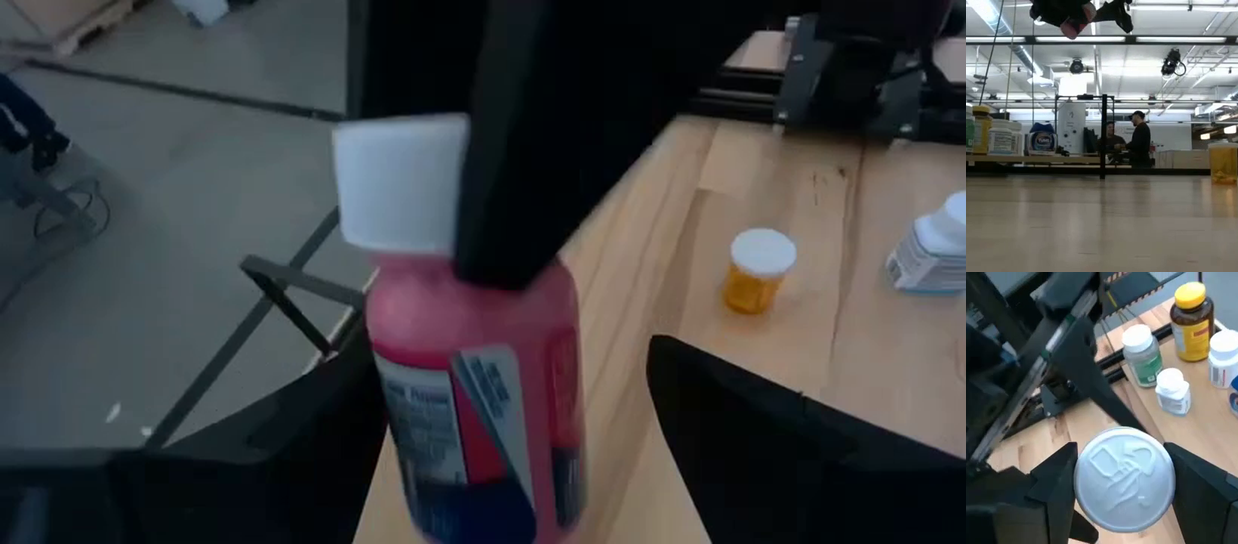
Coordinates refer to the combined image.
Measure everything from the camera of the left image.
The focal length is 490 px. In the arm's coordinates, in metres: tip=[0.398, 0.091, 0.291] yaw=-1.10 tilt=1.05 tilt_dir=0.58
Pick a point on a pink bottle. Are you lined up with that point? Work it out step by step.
Pink bottle: at (476, 384)
Where the gripper would land if it went straight down: (531, 362)
Error right in the image: about -0.007 m
Error up in the image: about -0.019 m
Image right, in the arm's axes = (cos(yaw), sin(yaw)) = (cos(-1.10), sin(-1.10)) = (0.454, -0.891)
Image up, in the arm's axes = (-sin(yaw), cos(yaw)) = (0.891, 0.454)
Move = error right * image right + error up * image up = -0.007 * (0.454, -0.891) + (-0.019) * (0.891, 0.454) = (-0.020, -0.002) m
New position = tip + move = (0.398, 0.091) + (-0.020, -0.002) = (0.378, 0.089) m
Distance to move = sqrt((-0.020)^2 + (-0.002)^2) = 0.02010 m
Lined up (within 0.02 m)? 0.02010 >= 0.02, so no
